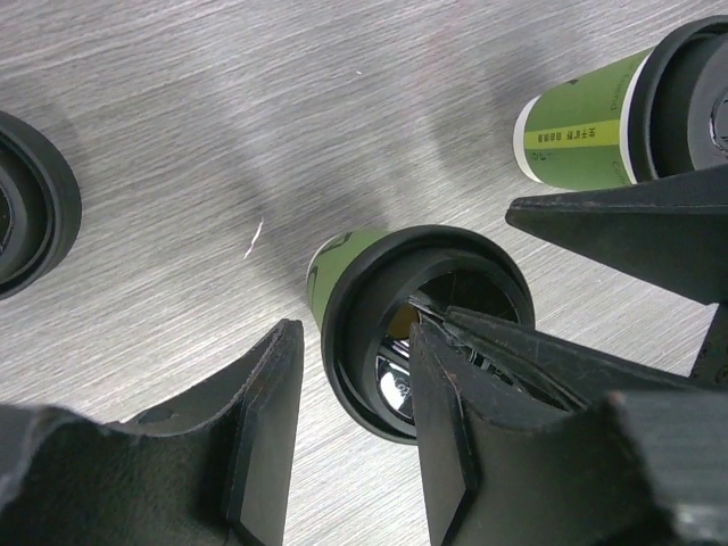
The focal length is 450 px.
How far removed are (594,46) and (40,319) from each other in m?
0.38

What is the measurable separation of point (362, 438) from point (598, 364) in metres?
0.22

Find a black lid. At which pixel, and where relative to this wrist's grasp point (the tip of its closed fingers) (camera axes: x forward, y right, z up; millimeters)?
[363, 315], offset (8, 3, 4)

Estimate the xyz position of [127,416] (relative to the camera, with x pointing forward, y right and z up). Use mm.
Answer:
(253, -136, -81)

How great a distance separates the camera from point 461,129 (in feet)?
0.94

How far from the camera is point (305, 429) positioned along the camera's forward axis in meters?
0.29

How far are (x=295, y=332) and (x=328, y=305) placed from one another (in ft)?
0.10

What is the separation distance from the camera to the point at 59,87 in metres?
0.21

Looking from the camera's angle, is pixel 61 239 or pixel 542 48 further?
pixel 542 48

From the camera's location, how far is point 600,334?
14.28 inches

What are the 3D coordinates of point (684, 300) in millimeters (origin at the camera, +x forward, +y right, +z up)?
(388, 280, -22)

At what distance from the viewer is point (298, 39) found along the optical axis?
0.797 feet

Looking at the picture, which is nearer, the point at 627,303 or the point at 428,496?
the point at 428,496

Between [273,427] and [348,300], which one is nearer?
[273,427]

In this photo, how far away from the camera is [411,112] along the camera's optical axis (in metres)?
0.27

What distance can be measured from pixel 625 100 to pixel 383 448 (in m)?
0.26

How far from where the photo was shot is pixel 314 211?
0.27 m

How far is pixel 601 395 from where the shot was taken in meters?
0.11
